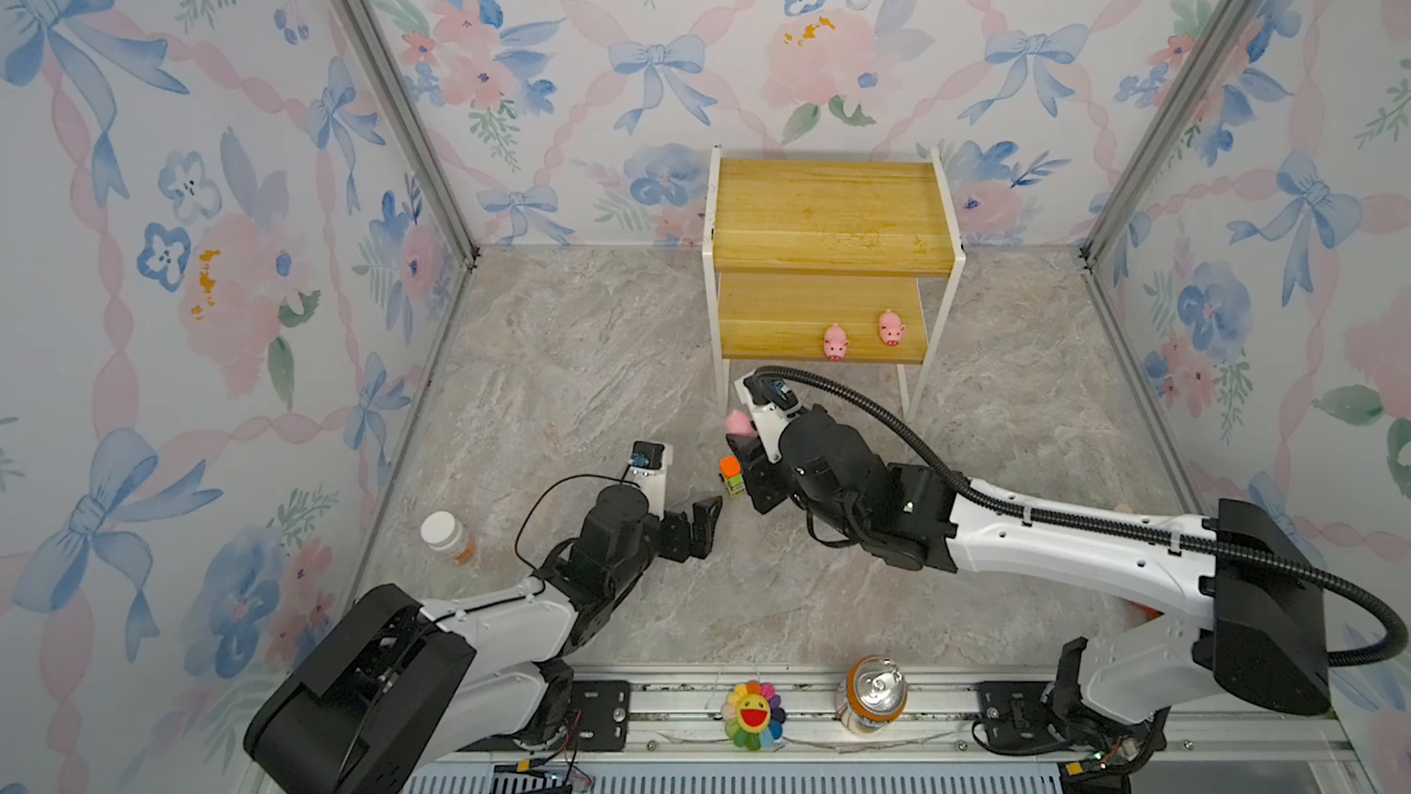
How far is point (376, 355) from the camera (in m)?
0.97
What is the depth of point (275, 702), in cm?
43.2
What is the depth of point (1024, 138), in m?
1.07
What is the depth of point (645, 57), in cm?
97.9
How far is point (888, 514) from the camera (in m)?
0.56
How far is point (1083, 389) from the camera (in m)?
1.04
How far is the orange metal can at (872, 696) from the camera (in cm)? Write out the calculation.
True size ≈ 6.3 cm
Endpoints: (843, 683), (901, 708)
Size in pixels = √((901 - 843)² + (708 - 683)²) = 63 px
Focal length ≈ 660 px
Depth = focal length × true size / size in pixels = 660 × 6.3 / 63 = 66.0 cm
